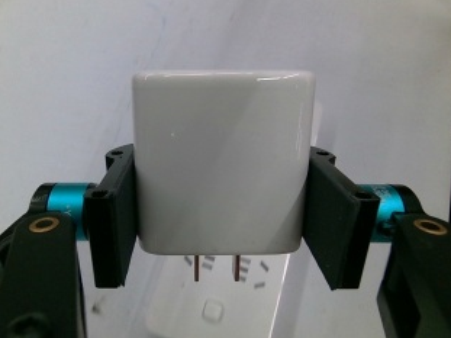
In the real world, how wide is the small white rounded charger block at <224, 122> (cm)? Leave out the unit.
5.2
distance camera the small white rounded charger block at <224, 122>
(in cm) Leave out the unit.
9.0
